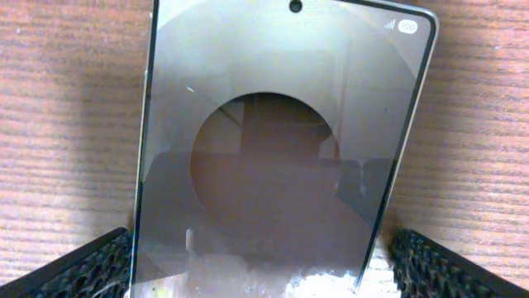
To bring the jaws onto the phone at (285, 78) vertically in the wrist view, the gripper should travel 55mm up.
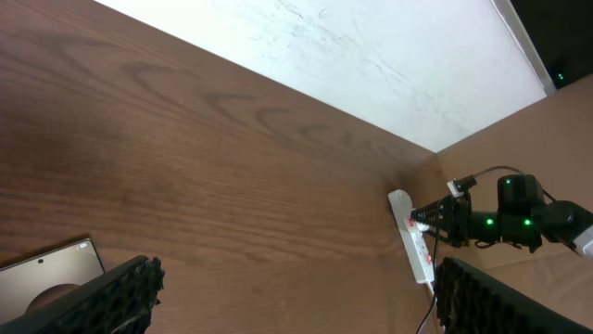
To bring the jaws onto the phone at (40, 278) vertically in the wrist view, the gripper should travel 114mm down.
